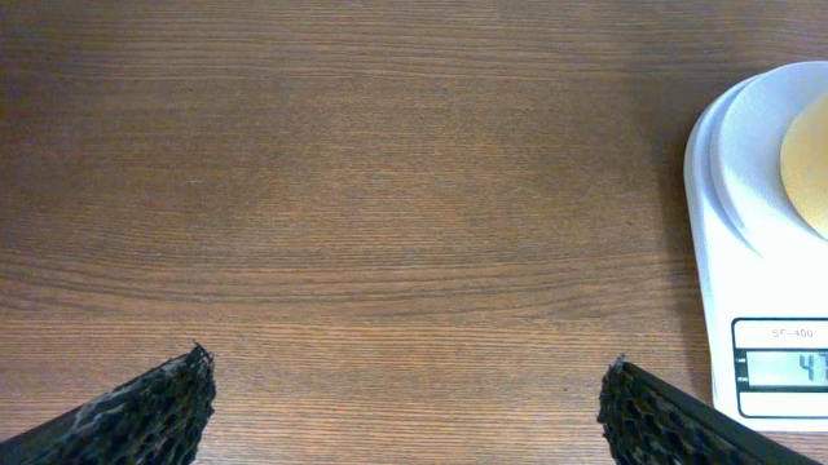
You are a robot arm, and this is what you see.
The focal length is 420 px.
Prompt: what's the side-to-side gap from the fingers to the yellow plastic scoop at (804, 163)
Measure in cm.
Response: It comes to 20 cm to the right.

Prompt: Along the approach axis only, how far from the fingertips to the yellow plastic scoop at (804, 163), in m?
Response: About 0.14 m, forward only.

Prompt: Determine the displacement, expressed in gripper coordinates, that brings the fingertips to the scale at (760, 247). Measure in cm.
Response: You'd move 20 cm to the right, 4 cm down and 14 cm forward.

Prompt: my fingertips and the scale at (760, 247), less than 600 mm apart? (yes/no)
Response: Yes.

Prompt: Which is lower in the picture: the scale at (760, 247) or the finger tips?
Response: In the picture, the finger tips appear lower than the scale at (760, 247).

